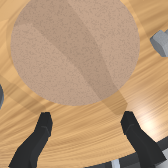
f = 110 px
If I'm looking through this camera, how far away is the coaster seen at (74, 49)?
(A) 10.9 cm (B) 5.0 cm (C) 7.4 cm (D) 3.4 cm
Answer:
C
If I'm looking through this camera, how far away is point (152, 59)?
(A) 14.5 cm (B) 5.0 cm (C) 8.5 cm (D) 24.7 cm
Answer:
C
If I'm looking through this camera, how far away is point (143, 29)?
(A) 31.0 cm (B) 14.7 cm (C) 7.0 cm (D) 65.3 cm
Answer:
C
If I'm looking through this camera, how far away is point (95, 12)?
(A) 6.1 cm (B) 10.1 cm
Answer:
A
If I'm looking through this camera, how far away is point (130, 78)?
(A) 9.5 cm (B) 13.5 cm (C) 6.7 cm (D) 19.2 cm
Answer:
A
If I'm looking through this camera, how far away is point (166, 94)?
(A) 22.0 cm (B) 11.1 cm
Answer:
B
